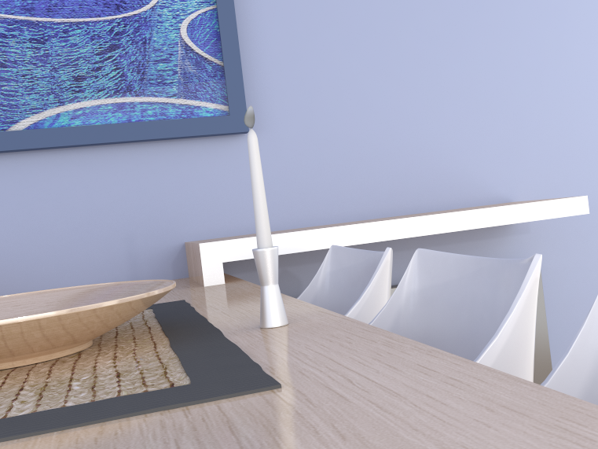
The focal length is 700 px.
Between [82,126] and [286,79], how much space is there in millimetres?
724

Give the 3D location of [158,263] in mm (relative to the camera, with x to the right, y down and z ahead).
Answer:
(-477, 133, 2400)

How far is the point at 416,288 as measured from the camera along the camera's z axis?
138 cm

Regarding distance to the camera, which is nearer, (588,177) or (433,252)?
(433,252)

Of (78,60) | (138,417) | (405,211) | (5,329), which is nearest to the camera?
(138,417)

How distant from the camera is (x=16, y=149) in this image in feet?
7.32

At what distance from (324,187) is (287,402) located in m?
1.94

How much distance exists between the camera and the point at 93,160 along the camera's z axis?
7.73 feet

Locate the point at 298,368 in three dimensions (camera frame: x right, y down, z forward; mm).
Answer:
(-1, 159, 774)

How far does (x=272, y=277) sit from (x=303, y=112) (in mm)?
1527

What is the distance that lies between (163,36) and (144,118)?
283 mm

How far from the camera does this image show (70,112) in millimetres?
2274

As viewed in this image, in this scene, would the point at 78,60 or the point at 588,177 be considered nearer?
the point at 78,60

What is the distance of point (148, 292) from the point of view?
1.00m

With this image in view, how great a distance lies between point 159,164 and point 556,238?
1591 millimetres

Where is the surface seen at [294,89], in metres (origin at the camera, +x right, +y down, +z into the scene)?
(-0.02, -0.49, 2.53)

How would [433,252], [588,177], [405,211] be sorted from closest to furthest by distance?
[433,252], [405,211], [588,177]

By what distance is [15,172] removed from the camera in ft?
7.53

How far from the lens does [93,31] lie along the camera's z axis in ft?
7.53

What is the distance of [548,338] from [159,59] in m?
1.83

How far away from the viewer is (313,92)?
2544 millimetres

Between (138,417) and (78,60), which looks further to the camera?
(78,60)

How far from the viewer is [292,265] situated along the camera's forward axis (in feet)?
8.25
